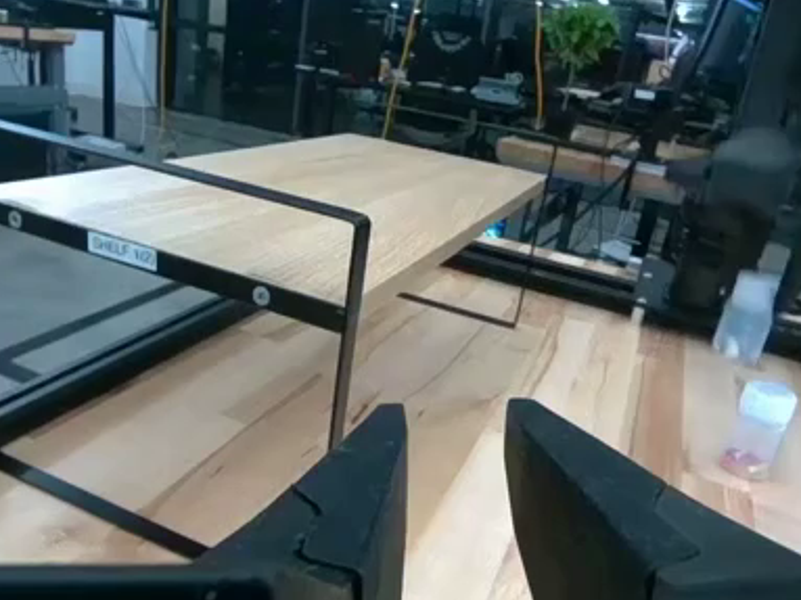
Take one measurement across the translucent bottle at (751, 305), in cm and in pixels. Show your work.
True size ~ 7.1 cm
Edges: (732, 359), (763, 274)
Size in the image = sqrt((763 - 732)**2 + (359 - 274)**2) = 90 px
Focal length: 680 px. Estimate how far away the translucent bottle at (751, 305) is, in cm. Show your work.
Distance from the camera = focal length * true size / size in the image = 680 * 7.1 / 90 = 53.6 cm
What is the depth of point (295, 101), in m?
3.76
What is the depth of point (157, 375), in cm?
47.1
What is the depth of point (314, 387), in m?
0.49
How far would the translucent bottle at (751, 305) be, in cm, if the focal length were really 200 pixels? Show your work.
Distance from the camera = focal length * true size / size in the image = 200 * 7.1 / 90 = 15.8 cm
